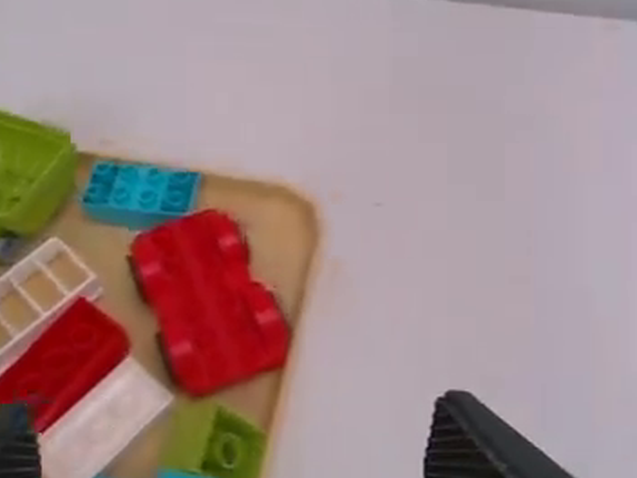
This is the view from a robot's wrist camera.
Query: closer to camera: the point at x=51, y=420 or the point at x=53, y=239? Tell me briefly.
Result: It's the point at x=51, y=420.
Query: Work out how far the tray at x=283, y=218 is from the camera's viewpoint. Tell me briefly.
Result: The tray at x=283, y=218 sits about 40.2 centimetres away.
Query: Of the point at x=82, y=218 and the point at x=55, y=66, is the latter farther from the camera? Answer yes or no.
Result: Yes
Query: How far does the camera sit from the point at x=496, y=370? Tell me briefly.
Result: About 35.9 centimetres.
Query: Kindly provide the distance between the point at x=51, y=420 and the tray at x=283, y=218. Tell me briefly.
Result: About 16.3 centimetres.
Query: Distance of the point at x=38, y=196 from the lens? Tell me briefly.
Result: About 36.4 centimetres.
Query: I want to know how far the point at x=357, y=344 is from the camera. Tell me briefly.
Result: Around 36.4 centimetres.
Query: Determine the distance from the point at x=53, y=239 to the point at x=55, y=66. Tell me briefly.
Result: roughly 16.6 centimetres
